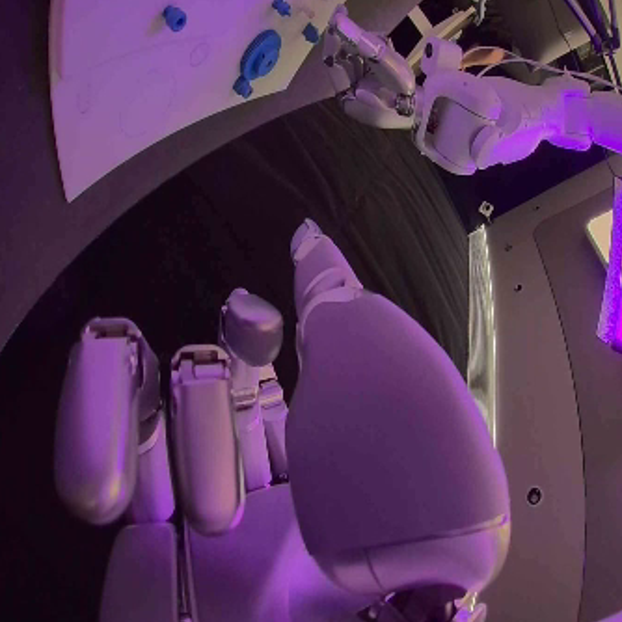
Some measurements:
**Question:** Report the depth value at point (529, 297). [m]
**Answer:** 1.524 m

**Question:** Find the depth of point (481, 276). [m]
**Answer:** 2.061 m

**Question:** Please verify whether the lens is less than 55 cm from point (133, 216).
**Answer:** Yes

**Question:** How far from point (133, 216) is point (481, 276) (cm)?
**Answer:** 257.3 cm

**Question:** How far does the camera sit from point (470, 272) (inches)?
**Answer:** 87.5 in

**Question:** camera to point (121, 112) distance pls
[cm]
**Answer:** 15.5 cm

